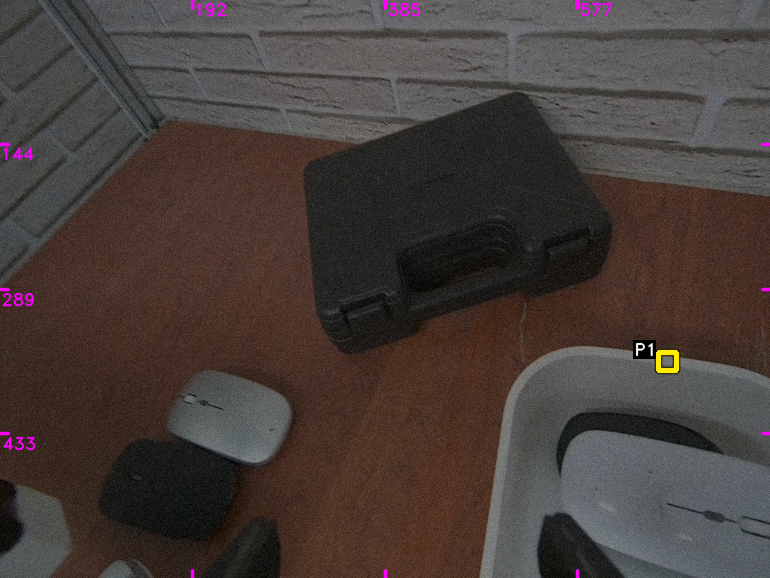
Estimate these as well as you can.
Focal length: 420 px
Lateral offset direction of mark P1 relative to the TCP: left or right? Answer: right
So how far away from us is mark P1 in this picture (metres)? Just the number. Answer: 0.244
